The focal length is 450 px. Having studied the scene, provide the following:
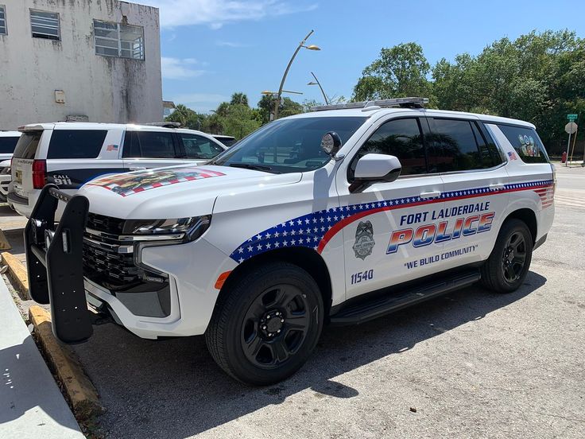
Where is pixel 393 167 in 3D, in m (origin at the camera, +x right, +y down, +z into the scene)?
(0.70, -0.36, 3.13)

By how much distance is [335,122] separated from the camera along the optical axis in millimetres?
3744

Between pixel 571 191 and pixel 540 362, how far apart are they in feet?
46.9

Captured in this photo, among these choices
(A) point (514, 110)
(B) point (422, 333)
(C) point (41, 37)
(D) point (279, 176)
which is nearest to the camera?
(D) point (279, 176)

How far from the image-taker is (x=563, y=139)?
4253 cm

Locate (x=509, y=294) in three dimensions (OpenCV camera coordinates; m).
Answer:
(2.40, 0.83, 5.02)

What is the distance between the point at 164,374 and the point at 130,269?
1.01m

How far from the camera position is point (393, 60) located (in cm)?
5572

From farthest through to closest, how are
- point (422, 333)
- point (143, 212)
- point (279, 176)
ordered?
point (422, 333), point (279, 176), point (143, 212)

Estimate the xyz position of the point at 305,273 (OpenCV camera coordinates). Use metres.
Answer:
(0.09, 0.36, 3.06)

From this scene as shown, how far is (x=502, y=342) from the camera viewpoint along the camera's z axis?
12.5ft

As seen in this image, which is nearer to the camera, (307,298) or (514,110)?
(307,298)

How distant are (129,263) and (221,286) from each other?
1.79 ft

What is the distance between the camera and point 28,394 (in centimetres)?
288

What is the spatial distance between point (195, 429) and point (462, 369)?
6.41 feet

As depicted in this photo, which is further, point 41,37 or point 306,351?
point 41,37

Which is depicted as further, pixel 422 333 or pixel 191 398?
pixel 422 333

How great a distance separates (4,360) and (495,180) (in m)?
4.48

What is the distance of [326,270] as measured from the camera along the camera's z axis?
317 cm

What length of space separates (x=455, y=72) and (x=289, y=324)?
5607 cm

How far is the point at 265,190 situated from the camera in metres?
2.89

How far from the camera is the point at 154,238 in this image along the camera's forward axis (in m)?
2.56

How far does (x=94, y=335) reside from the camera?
12.7ft
